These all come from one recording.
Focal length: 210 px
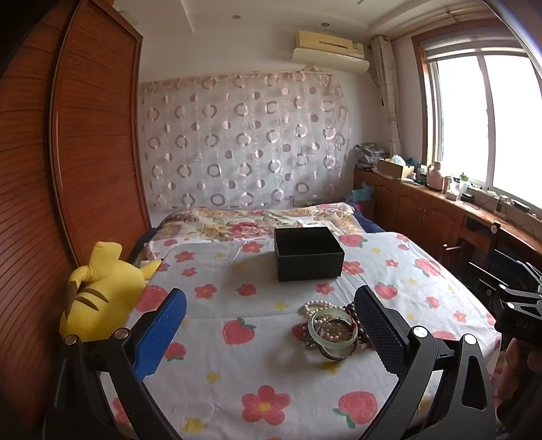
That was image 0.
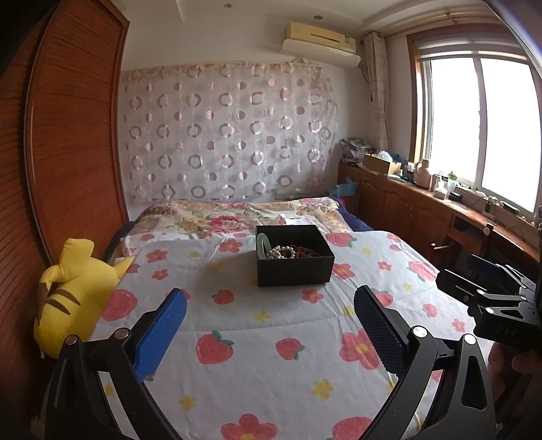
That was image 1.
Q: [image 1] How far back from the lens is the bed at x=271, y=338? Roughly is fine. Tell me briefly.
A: Its depth is about 25 cm.
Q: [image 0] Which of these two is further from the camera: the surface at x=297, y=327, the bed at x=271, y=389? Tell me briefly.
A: It's the surface at x=297, y=327.
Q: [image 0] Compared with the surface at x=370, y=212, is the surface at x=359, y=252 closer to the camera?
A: yes
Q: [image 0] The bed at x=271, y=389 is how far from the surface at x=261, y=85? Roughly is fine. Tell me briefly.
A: ~232 cm
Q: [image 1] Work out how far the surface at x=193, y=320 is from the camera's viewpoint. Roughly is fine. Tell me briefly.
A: Maybe 27 cm.
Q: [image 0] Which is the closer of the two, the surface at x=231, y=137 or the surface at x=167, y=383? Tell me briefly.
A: Looks like the surface at x=167, y=383.
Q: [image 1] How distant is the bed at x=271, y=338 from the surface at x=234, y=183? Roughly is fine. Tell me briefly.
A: Close to 203 cm.
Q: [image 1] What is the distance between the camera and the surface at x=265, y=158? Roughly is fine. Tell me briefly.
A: The camera is 209 cm from the surface at x=265, y=158.
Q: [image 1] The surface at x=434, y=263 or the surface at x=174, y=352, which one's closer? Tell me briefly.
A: The surface at x=174, y=352 is nearer.
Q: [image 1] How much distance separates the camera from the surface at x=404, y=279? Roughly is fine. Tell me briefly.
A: Close to 36 cm.
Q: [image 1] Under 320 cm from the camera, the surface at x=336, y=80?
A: yes
